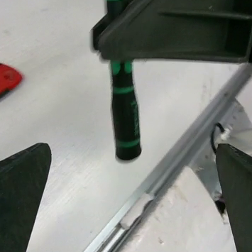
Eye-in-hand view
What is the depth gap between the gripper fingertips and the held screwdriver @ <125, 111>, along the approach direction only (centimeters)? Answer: 1.9
